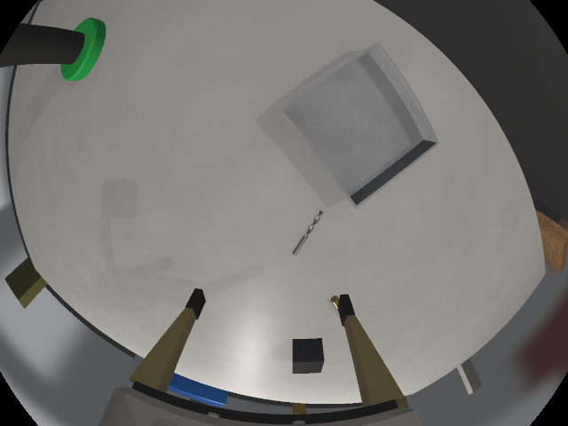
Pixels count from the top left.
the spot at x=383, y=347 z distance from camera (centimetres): 31.4
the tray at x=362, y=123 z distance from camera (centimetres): 15.6
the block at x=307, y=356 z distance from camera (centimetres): 25.8
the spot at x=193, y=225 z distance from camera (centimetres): 20.6
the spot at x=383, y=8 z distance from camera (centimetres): 10.5
